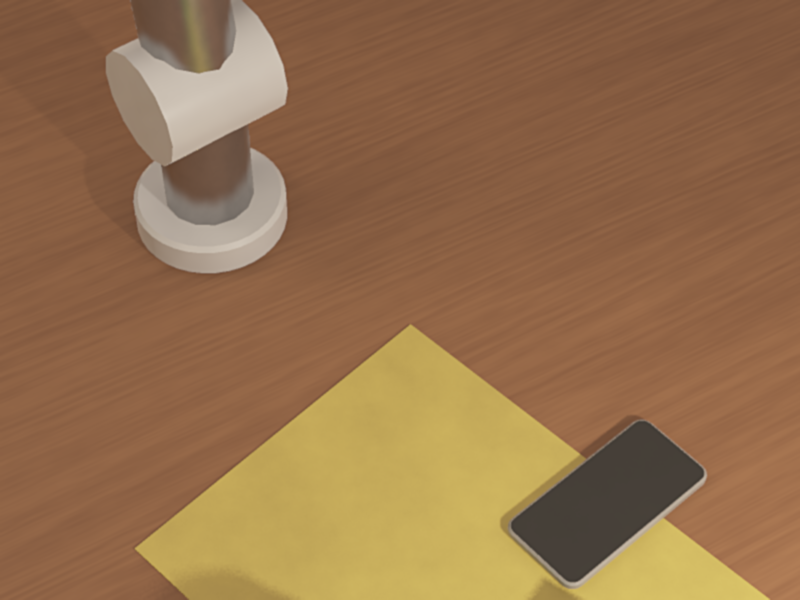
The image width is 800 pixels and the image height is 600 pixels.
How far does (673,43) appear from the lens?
1.72 meters

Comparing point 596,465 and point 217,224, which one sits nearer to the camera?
point 596,465

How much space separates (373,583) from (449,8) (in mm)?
662

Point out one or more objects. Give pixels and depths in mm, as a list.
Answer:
- phone (606,503): 1369 mm

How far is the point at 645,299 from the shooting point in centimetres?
151.1

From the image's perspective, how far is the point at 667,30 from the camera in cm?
172.8

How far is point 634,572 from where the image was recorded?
1.34 m

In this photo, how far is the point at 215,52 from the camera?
4.510ft

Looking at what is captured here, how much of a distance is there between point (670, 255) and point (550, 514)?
0.992ft

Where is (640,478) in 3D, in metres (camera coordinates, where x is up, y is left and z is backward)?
(-0.143, -0.192, -1.384)

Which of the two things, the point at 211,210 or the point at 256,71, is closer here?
the point at 256,71

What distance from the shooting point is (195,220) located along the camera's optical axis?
59.46 inches

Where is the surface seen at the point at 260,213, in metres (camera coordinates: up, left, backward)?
(0.076, 0.123, -1.524)

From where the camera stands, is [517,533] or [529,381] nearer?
[517,533]

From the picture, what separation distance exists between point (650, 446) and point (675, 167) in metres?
0.32

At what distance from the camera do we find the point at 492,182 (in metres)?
1.60

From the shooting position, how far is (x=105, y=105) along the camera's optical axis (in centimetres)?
165.5

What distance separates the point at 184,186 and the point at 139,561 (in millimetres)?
330
